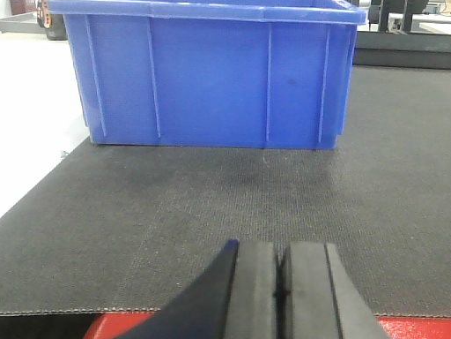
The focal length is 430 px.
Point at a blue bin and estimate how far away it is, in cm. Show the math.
Position in the image: (181, 65)
Endpoints: (74, 63), (350, 70)
Size in the image = sqrt((350 - 74)**2 + (70 - 63)**2) = 276 px
Physical size ~ 32.0 cm
Depth = focal length * physical size / size in the image = 430 * 32.0 / 276 = 49.9 cm
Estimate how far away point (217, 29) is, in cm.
48.3
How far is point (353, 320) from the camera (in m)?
0.084
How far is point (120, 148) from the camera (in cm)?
54.2
